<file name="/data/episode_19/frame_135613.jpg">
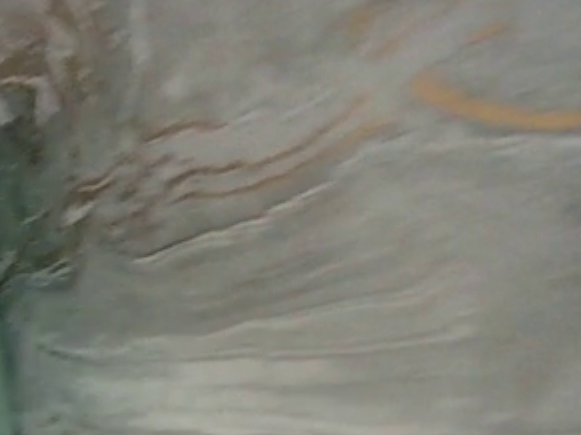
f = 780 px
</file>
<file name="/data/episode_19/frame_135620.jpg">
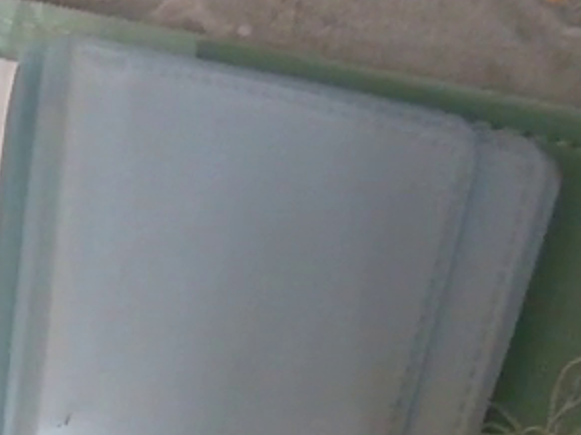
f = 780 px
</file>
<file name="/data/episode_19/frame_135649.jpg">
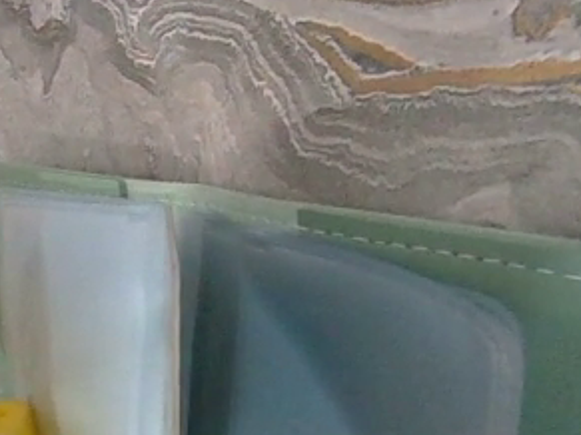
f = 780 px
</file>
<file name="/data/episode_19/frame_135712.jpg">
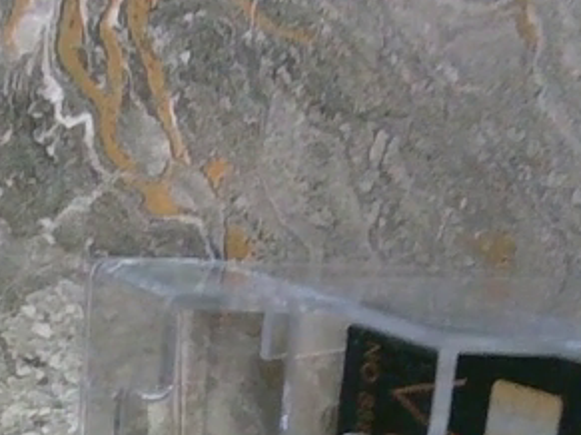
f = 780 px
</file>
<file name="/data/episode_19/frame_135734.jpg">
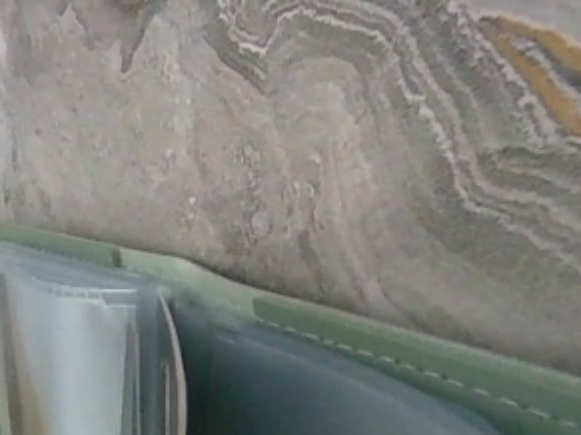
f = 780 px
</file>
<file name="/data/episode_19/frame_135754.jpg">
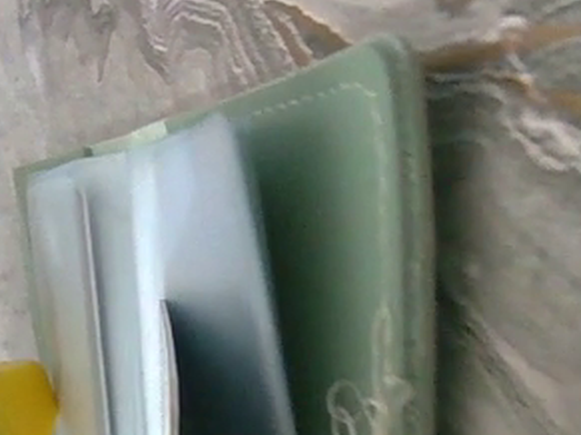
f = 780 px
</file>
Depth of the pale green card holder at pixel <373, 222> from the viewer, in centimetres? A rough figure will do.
8 cm.
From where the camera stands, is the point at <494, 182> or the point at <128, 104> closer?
The point at <494, 182> is closest.
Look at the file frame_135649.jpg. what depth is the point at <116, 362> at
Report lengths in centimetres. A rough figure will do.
14 cm, roughly.
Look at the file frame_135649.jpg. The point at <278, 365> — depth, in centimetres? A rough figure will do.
About 12 cm from the camera.
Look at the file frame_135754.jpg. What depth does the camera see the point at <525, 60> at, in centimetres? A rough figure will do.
7 cm.
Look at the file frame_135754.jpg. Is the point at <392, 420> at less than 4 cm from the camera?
Nope.
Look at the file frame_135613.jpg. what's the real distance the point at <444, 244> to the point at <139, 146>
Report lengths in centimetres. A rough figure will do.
I get 6 cm.
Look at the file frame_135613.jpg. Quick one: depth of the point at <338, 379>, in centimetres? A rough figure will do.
Somewhere near 12 cm.
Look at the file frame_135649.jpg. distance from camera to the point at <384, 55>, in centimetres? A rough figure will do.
The depth is 11 cm.
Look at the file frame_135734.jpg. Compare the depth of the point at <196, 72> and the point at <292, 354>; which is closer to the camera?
The point at <292, 354>, by the look of it.
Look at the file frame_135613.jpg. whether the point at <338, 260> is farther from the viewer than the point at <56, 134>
Nope.
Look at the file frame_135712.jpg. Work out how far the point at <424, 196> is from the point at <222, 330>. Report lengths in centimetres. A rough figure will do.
4 cm or so.
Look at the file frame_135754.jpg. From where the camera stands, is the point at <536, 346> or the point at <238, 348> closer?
the point at <536, 346>
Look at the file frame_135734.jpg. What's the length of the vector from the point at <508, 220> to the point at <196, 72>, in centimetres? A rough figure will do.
The distance is about 6 cm.
